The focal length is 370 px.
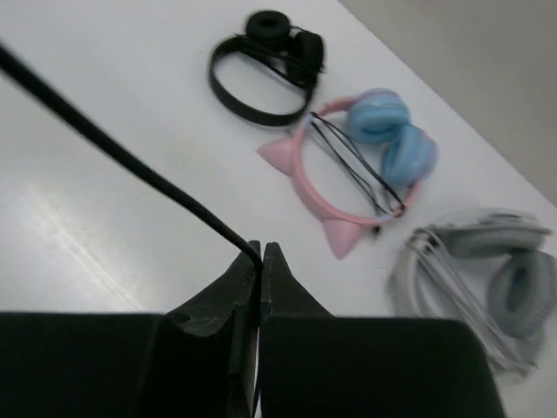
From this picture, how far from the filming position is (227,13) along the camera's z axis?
21.82 inches

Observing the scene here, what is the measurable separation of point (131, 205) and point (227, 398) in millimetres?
359

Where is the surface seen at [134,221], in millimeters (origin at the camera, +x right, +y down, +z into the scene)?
(-150, 13, 384)

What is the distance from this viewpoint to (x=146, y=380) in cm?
3.1

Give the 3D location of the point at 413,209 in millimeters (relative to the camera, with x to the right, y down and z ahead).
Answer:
(189, 0, 520)

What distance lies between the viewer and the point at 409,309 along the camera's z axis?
0.411 m

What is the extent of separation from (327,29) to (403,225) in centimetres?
35.6

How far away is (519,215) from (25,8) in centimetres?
65.1

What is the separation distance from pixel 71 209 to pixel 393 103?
398 millimetres

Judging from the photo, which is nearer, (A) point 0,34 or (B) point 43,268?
(B) point 43,268

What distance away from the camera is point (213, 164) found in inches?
17.39

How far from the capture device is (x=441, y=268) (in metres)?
0.445

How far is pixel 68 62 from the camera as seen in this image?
0.431m

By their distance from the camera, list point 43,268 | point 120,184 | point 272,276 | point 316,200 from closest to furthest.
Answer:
point 272,276 < point 43,268 < point 120,184 < point 316,200

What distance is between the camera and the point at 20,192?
1.174 feet

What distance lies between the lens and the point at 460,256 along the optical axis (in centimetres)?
48.7

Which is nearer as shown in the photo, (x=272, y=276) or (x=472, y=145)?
(x=272, y=276)

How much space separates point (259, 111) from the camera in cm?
46.3

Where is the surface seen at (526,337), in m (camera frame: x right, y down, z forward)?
(0.290, 0.150, 0.432)

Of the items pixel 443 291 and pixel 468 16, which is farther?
pixel 468 16

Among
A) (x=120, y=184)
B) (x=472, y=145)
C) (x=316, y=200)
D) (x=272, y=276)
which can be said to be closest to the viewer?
(x=272, y=276)

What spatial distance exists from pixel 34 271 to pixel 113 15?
0.346 metres

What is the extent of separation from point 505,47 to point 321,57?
11.09 inches
